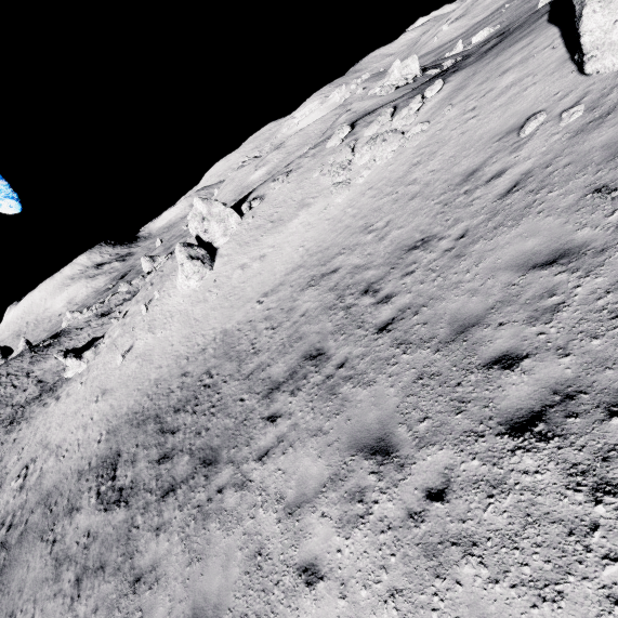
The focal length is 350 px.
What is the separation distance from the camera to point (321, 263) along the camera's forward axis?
14018mm

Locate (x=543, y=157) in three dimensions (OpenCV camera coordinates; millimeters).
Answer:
(5269, -3408, 7525)

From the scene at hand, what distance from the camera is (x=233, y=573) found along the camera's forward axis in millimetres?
6412

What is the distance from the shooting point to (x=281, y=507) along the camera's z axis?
6590mm

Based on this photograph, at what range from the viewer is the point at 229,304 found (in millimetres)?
18699

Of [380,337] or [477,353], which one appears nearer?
[477,353]

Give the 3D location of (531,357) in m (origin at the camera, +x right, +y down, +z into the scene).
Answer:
(3.02, 0.65, 4.62)

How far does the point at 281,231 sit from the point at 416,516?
1713 centimetres

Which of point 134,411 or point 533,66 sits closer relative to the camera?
point 533,66

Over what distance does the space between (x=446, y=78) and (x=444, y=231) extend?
517 inches

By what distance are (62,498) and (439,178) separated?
1964 centimetres

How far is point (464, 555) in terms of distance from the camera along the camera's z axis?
3.76 m

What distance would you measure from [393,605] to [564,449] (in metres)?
2.61

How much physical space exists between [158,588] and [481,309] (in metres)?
8.78

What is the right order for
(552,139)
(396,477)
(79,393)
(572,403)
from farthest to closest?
(79,393) → (552,139) → (396,477) → (572,403)

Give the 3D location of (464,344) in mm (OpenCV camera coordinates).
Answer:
(2608, 587, 5725)

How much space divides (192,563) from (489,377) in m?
7.07

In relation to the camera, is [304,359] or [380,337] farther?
[304,359]

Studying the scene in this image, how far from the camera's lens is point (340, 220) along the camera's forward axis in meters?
15.6

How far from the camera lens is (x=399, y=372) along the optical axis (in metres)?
6.51

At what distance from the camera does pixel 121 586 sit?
866 cm

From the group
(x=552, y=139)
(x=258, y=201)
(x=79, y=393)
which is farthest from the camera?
(x=79, y=393)

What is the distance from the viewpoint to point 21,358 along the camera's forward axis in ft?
169
